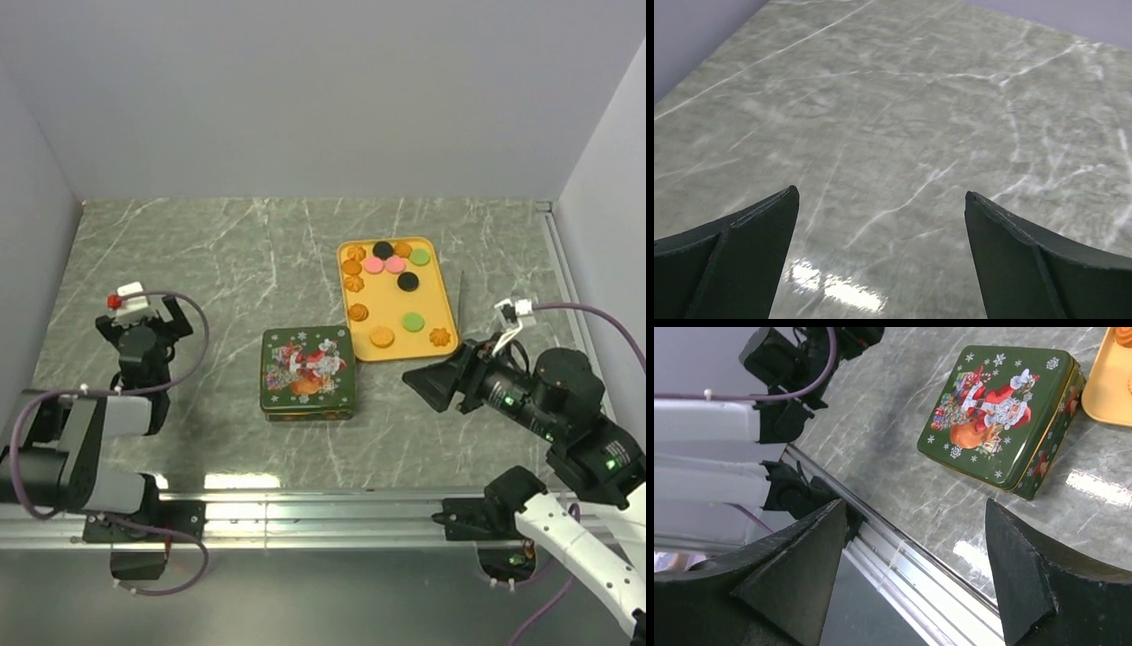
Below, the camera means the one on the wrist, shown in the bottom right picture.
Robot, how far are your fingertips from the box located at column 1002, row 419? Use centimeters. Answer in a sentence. Measured from the fingertips, the box located at column 1002, row 419 is 26.1 cm away.
